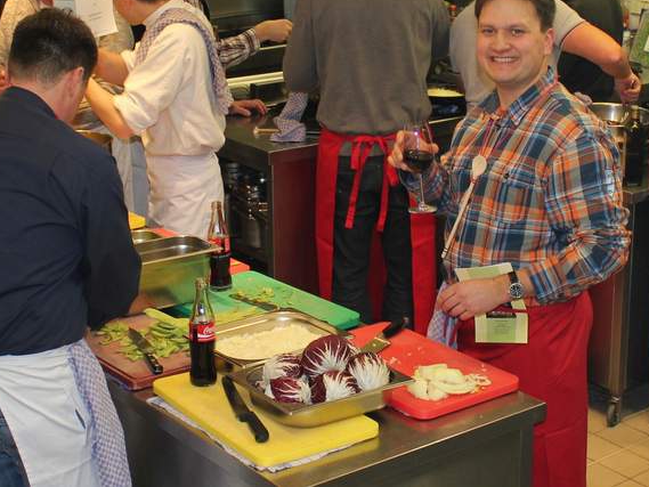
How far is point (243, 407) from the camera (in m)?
2.436
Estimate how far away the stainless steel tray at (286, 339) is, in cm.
294.1
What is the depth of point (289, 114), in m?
4.938
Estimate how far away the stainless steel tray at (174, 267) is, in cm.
317.2
